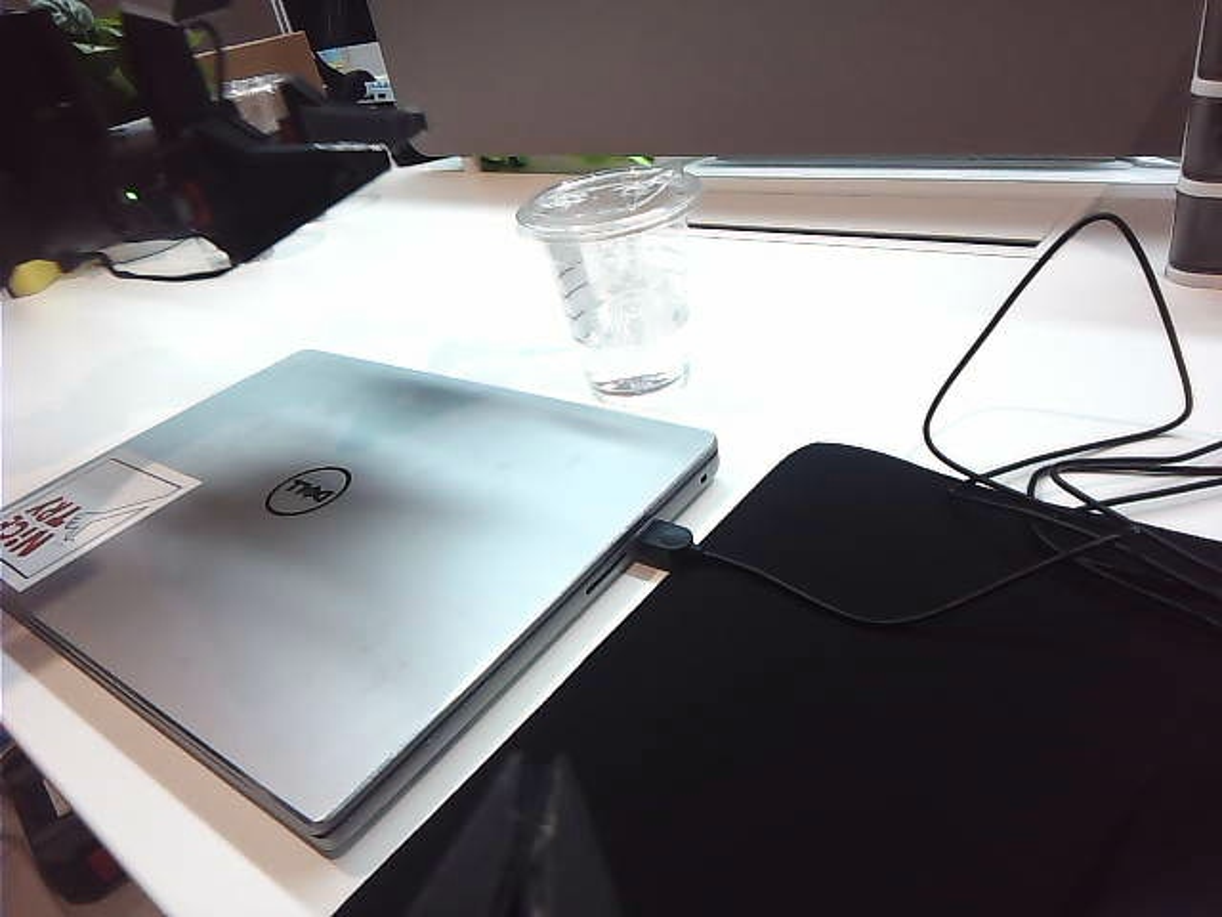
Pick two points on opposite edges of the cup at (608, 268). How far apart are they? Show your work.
True size: about 11.8 cm
Edge pixels: (608, 170), (608, 394)
Size in pixels = 394 - 170 = 224 px
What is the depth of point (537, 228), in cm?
42.4
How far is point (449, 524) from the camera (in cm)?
36.6
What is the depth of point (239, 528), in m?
0.395
